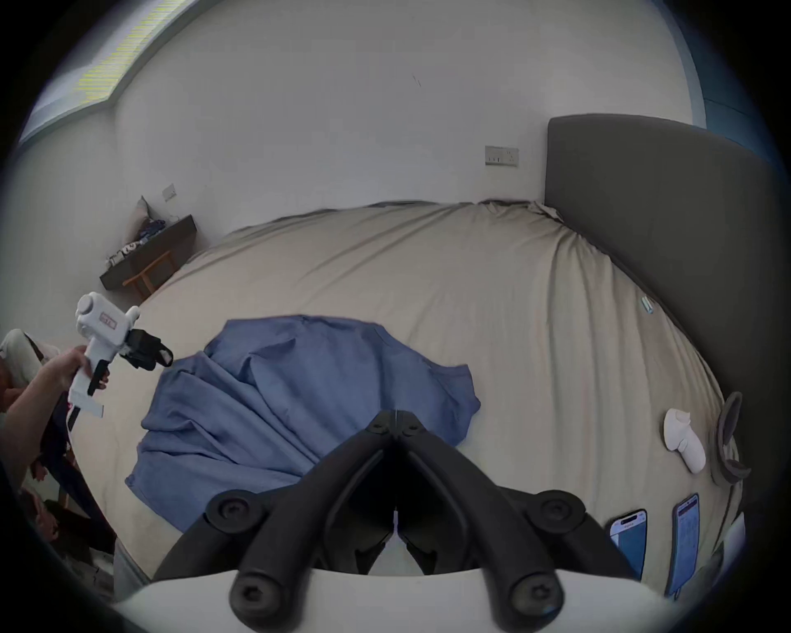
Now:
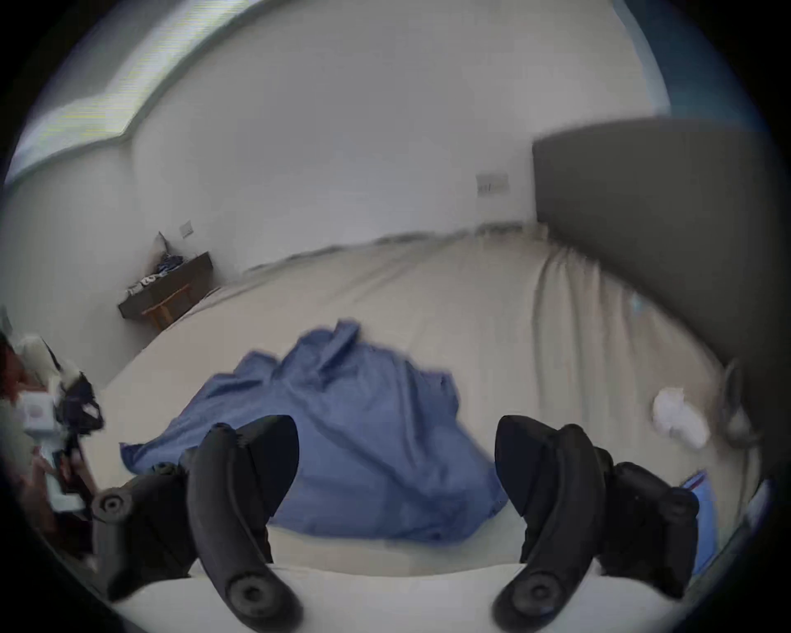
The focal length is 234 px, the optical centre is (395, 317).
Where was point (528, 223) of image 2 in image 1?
[536, 201]
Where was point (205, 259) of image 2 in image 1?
[188, 223]
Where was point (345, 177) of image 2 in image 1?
[341, 135]
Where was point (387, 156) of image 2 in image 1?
[389, 116]
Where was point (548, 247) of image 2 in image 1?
[558, 232]
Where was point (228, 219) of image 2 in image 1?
[213, 179]
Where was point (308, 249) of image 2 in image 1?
[297, 212]
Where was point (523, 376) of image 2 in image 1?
[536, 380]
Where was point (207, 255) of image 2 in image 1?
[190, 218]
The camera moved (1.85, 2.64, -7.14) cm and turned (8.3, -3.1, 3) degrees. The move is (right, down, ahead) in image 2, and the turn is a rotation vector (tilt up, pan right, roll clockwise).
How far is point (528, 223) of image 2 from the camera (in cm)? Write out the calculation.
Same point in image 1: (536, 201)
Lens distortion: too large to triangulate
Estimated depth: about 114.0 cm
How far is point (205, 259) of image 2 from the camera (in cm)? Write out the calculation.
Same point in image 1: (188, 223)
Lens distortion: too large to triangulate
Estimated depth: about 139.5 cm
